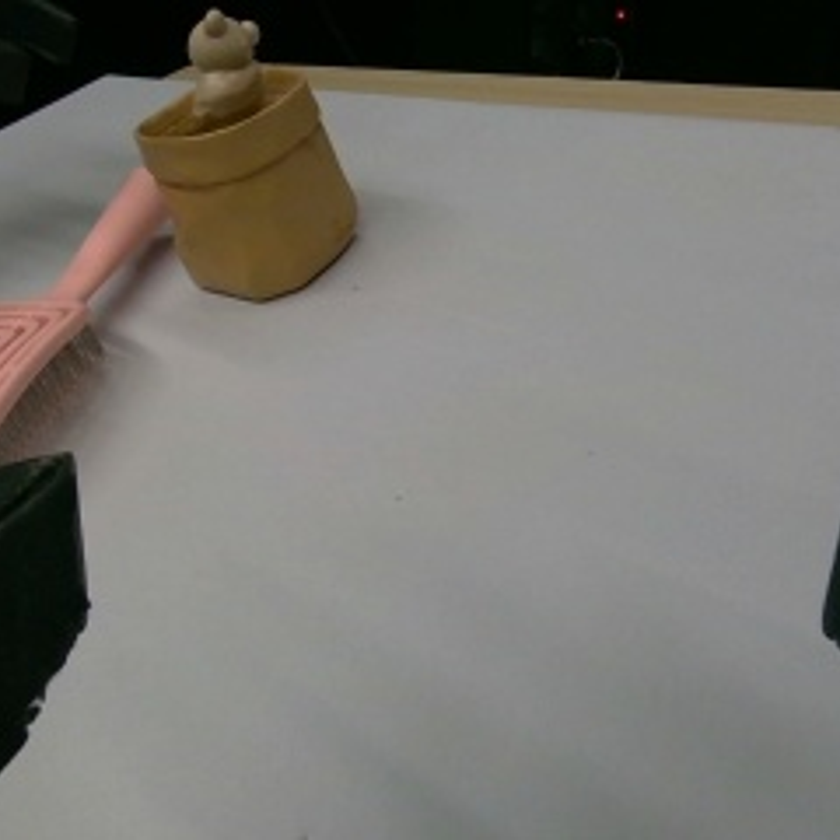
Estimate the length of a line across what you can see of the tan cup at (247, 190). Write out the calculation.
Real size ~ 7.3 cm
Endpoints: (173, 218), (333, 158)
Apparent size = sqrt((333 - 173)**2 + (218 - 158)**2) = 171 px
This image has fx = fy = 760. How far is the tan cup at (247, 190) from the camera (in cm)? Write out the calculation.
Distance from the camera = focal length * real size / apparent size = 760 * 7.3 / 171 = 32.4 cm
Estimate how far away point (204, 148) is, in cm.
29.2
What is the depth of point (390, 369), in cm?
28.6
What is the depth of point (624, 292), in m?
0.29
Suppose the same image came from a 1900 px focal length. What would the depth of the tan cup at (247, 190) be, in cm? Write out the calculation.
Distance from the camera = focal length * real size / apparent size = 1900 * 7.3 / 171 = 81.1 cm
